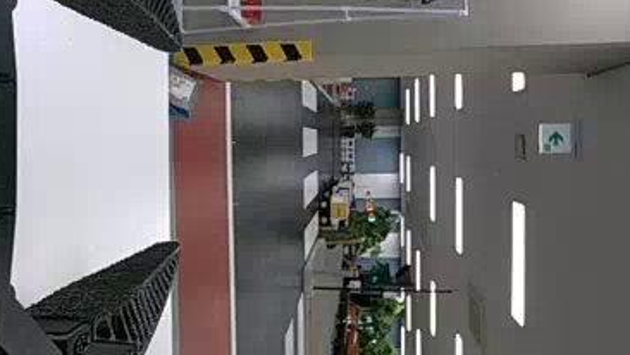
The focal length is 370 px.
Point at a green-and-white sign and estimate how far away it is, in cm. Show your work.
Position in the image: (556, 140)
Endpoints: (539, 138), (570, 138)
Size in pixels = 570 − 539 = 31 px
Actual size ≈ 22.3 cm
Depth = focal length × actual size ÷ size in pixels = 370 × 22.3 ÷ 31 = 266.2 cm
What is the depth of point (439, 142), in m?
7.95
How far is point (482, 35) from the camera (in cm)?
192.9
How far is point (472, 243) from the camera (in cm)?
563.1
